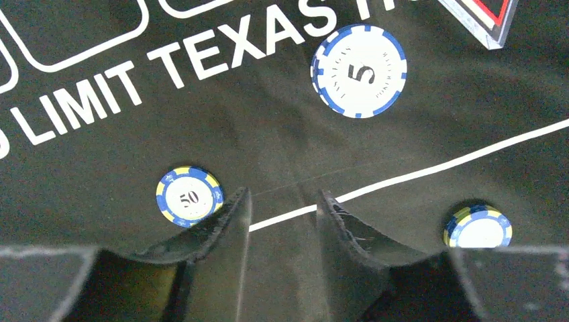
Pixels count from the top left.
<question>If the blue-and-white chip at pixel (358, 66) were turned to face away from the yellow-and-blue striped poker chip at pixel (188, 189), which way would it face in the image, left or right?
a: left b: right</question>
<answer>b</answer>
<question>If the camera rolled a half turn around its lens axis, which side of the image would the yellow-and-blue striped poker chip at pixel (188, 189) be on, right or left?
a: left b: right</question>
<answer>b</answer>
